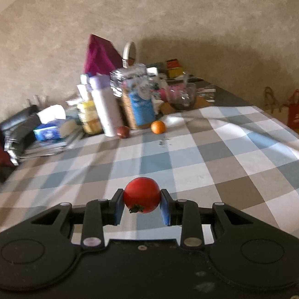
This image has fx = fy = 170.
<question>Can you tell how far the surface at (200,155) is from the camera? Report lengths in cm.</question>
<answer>33.8 cm</answer>
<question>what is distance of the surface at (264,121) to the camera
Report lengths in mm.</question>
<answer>397 mm</answer>
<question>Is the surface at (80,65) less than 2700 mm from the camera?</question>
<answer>yes</answer>
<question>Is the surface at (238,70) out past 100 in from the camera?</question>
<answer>no</answer>
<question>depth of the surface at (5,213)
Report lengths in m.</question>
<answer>0.283 m</answer>
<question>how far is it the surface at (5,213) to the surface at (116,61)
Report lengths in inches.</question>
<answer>41.0 in</answer>
